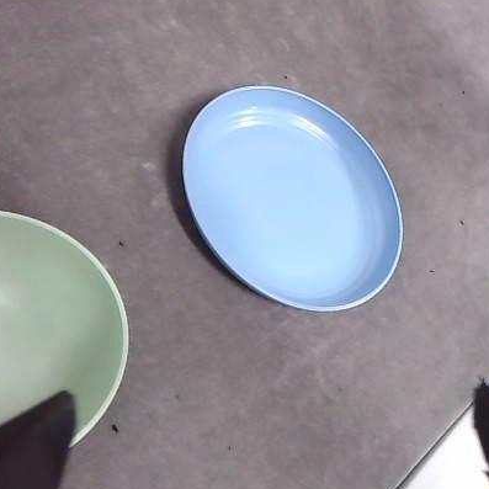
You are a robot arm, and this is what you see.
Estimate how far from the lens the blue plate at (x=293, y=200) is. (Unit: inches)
The depth is 18.4 inches.
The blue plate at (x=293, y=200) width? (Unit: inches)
Somewhere near 7.8 inches.
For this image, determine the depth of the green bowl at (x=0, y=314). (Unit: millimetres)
About 334 millimetres.
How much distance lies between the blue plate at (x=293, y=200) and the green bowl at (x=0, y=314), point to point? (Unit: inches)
I'd say 9.4 inches.
